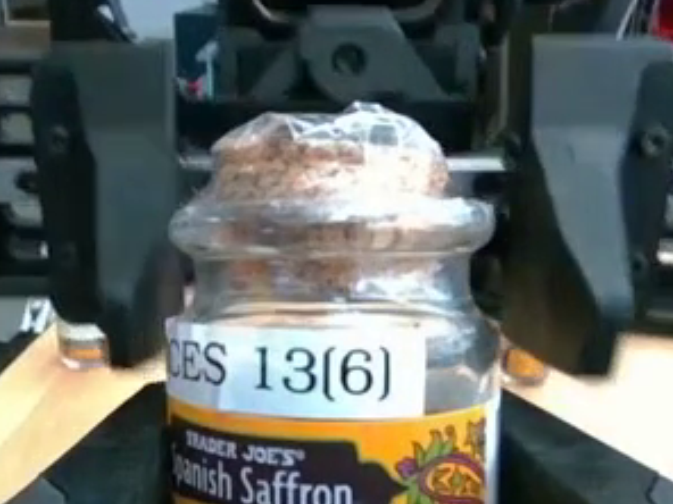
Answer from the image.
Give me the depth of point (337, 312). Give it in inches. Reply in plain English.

The camera is separated from point (337, 312) by 3.2 in.

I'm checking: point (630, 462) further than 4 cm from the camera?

yep

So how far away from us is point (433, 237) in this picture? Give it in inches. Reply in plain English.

Point (433, 237) has a depth from the camera of 3.3 in.

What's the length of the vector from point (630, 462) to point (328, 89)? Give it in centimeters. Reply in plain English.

The real-world distance between point (630, 462) and point (328, 89) is approximately 10.5 cm.

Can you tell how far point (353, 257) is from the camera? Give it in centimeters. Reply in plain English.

From where the picture was taken, point (353, 257) is about 8.2 cm away.

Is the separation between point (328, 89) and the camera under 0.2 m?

yep

